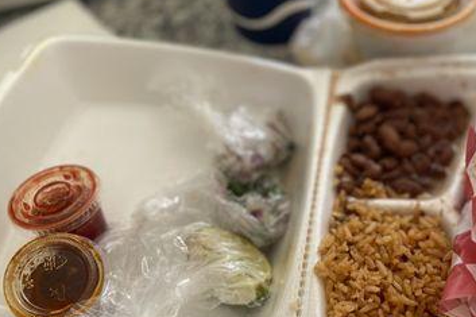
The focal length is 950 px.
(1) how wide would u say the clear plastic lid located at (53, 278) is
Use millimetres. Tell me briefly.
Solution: The clear plastic lid located at (53, 278): about 58 mm.
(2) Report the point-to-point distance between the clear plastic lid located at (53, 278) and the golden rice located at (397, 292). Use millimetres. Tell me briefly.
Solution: Around 194 mm.
